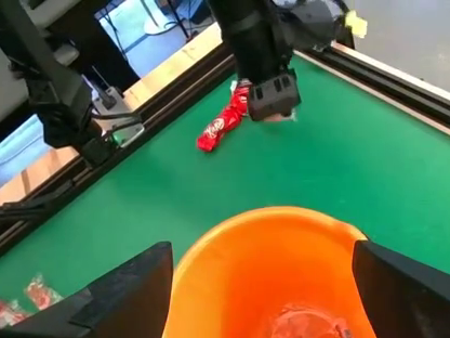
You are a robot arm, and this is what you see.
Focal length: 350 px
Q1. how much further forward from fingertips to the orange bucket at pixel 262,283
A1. 17.5 centimetres

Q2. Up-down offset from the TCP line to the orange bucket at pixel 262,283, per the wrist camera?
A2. 13.0 centimetres down

